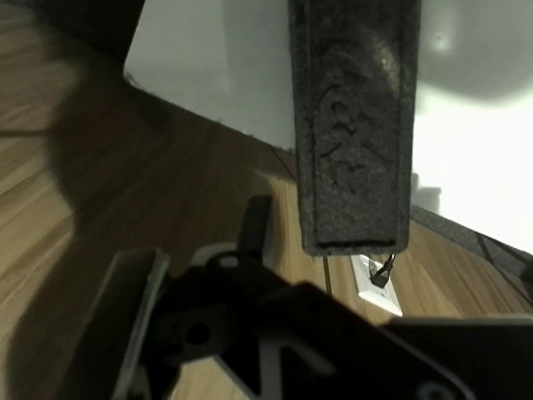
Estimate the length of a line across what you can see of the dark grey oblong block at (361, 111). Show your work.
Actual size ≈ 4.9 cm
Edges: (294, 111), (414, 111)
Apparent size = 414 − 294 = 120 px
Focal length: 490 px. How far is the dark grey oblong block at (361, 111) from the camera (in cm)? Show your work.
Depth = focal length × actual size ÷ apparent size = 490 × 4.9 ÷ 120 = 20.0 cm
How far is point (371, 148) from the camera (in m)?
0.205
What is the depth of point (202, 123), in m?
1.054
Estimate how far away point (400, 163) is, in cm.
20.8
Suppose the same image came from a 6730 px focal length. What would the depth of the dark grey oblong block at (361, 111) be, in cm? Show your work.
Depth = focal length × actual size ÷ apparent size = 6730 × 4.9 ÷ 120 = 274.8 cm
